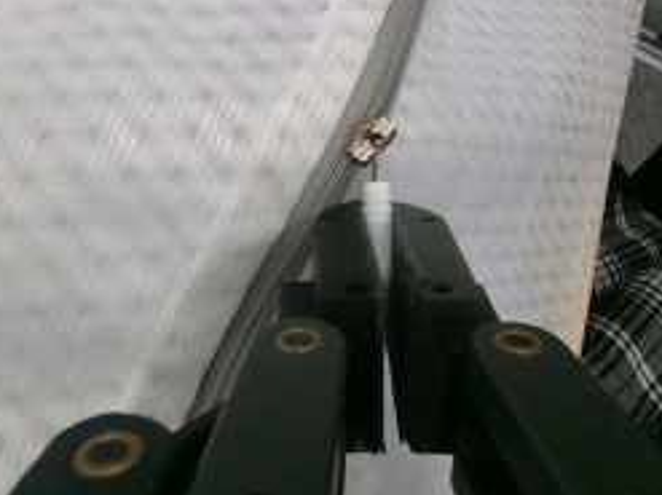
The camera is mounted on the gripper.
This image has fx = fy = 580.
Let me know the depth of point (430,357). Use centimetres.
That's 8.1 cm.

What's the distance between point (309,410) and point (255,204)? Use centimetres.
approx 8.5 cm

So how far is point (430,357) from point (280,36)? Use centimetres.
They're about 11.2 cm apart.

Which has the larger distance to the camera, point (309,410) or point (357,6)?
That's point (357,6).

